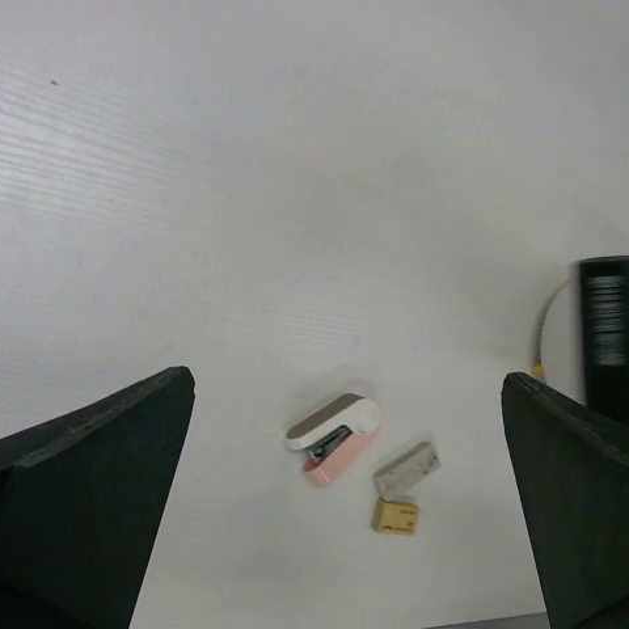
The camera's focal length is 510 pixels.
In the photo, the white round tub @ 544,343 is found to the right of the gripper.
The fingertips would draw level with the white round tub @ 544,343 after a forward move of 18.8 cm.
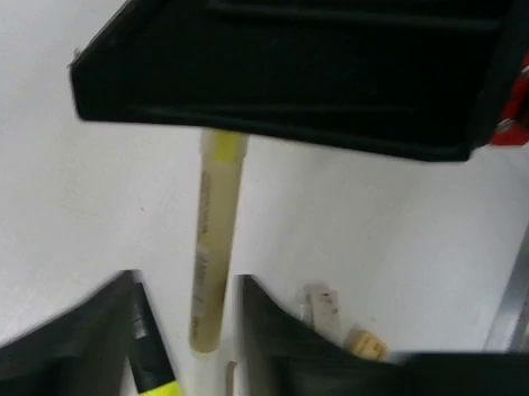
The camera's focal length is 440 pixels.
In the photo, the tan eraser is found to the right of the gripper.
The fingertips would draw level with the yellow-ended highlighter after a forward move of 2.9 cm.
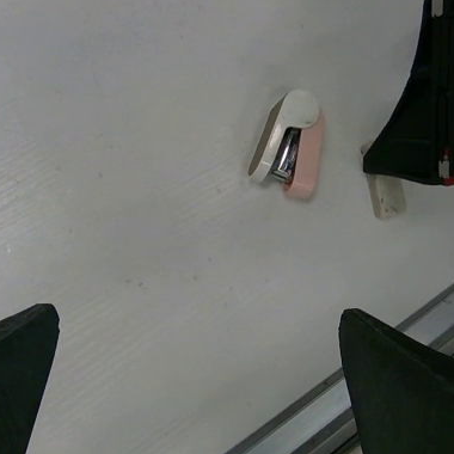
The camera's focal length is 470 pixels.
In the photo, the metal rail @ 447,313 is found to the right of the gripper.
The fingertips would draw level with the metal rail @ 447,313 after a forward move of 11.2 cm.
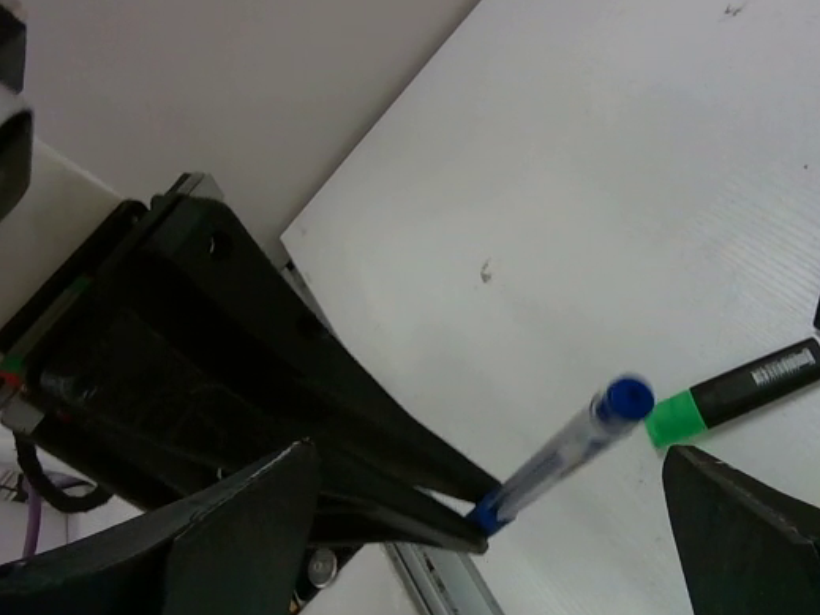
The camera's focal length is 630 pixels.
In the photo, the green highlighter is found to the right of the gripper.
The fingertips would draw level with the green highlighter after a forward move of 13.6 cm.
